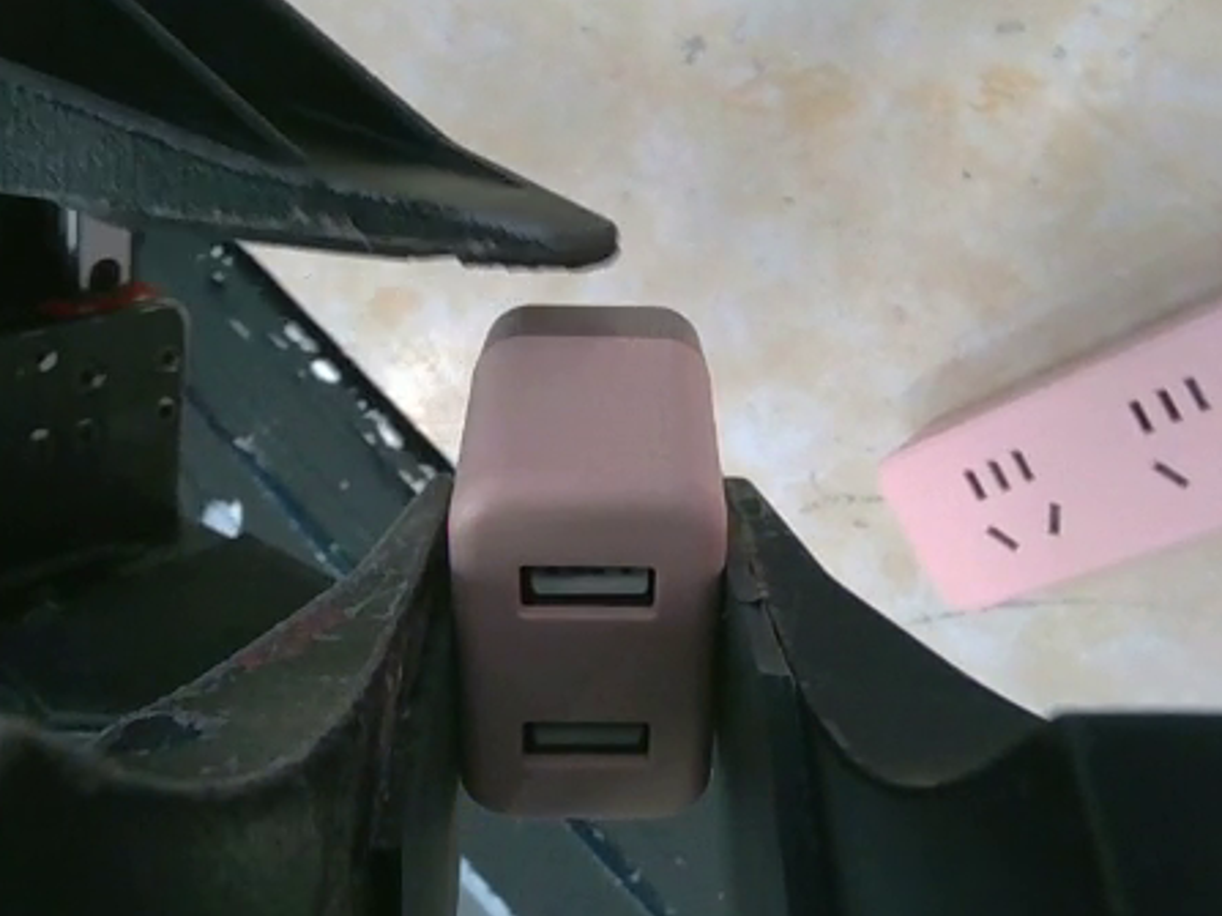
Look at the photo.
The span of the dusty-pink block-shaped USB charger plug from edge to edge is 2.5 cm.
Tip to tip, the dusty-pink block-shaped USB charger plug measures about 5.5 cm.
